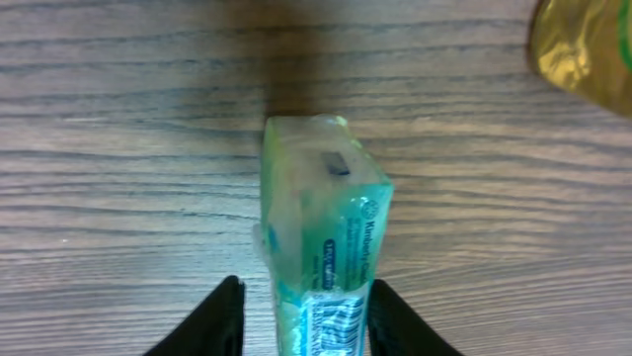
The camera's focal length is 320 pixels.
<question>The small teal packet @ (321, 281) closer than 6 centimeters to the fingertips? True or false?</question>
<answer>True</answer>
